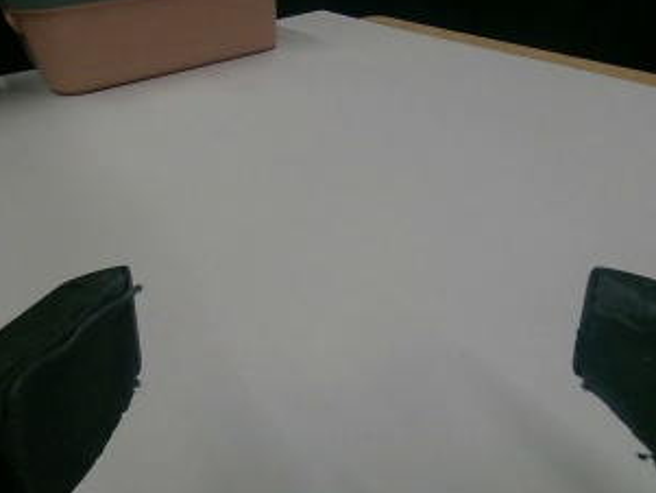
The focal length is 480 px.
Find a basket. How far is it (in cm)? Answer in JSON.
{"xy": [149, 33], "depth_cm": 45.1}
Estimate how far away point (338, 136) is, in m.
0.36
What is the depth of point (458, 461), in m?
0.16
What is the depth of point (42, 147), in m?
0.36
